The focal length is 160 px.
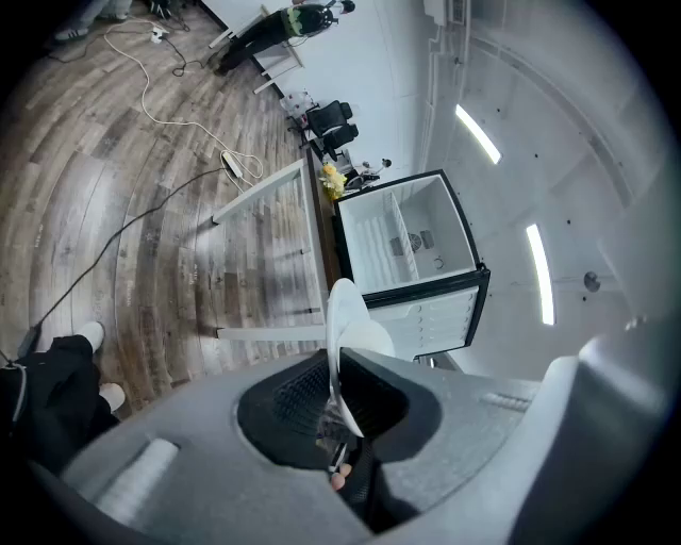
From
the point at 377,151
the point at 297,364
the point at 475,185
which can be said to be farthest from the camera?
the point at 377,151

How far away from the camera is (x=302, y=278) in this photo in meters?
1.82

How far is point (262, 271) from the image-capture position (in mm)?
1245

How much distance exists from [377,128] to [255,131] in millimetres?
3548

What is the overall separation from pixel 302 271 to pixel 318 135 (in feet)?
9.49

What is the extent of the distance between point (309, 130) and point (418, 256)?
3704 millimetres

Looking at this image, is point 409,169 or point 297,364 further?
point 409,169

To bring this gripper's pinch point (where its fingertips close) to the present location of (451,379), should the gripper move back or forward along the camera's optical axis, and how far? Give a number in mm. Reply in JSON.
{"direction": "back", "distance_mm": 54}

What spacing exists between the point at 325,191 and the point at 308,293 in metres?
1.38

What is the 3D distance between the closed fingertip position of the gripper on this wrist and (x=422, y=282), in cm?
47.1

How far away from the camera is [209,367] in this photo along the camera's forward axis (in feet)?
2.16

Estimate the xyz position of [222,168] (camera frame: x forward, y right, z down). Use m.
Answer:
(0.957, -0.886, -0.792)

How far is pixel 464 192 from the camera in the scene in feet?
10.58

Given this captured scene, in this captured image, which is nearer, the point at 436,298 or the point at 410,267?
the point at 436,298

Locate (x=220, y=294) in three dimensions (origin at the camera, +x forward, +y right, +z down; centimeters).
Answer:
(85.3, -71.6, 14.0)

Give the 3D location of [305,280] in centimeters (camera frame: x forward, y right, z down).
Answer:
(187.8, -38.2, 10.6)

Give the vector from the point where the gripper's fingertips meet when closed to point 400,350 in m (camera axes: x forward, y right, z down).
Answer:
(0.536, 0.269, 0.299)

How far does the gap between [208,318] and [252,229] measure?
777 millimetres

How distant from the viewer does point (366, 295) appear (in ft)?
1.78

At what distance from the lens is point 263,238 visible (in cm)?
132.3

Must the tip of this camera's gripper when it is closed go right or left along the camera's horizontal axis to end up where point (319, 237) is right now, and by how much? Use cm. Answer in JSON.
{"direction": "left", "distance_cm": 7.2}

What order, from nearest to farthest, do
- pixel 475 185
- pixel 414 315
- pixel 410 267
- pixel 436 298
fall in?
pixel 436 298
pixel 414 315
pixel 410 267
pixel 475 185

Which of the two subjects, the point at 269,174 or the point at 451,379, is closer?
the point at 451,379

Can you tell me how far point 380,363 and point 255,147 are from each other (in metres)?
2.09

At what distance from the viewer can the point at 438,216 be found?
0.61m

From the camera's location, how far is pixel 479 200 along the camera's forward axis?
2813mm

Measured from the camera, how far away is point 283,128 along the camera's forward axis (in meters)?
2.03
